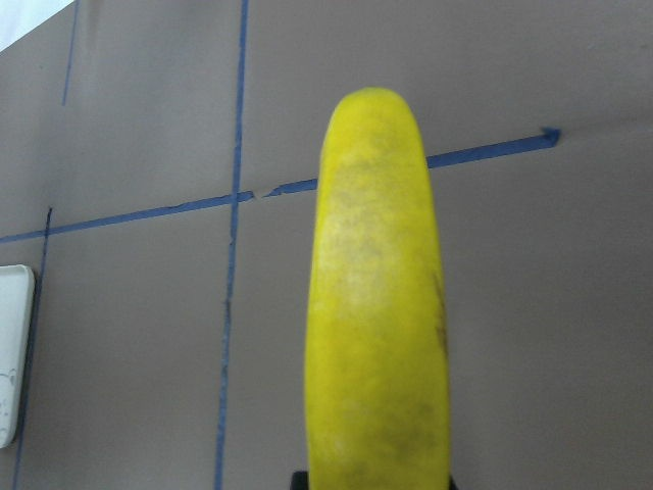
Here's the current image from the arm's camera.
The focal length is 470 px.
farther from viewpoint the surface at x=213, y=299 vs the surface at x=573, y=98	surface at x=213, y=299
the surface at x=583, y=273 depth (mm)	299
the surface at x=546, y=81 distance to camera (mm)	331
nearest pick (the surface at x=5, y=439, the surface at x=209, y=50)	surface at x=209, y=50
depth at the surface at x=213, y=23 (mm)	560
